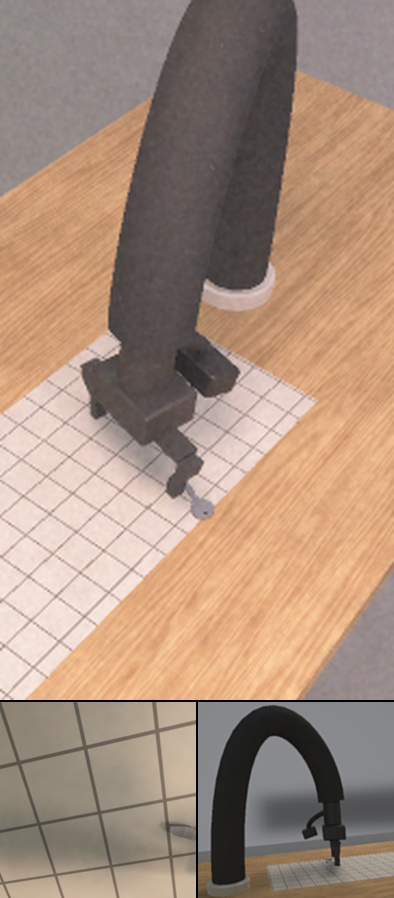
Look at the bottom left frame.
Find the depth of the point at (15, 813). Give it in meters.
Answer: The point at (15, 813) sits about 0.086 meters away.
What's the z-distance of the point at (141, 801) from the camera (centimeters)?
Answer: Approximately 8.4 centimeters.
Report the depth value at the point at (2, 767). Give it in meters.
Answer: Looks like 0.079 meters.
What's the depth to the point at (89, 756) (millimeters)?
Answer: It's 78 millimeters away.
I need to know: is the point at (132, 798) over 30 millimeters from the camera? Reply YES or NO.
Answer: YES.
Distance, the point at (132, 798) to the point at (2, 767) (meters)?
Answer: Around 0.061 meters.
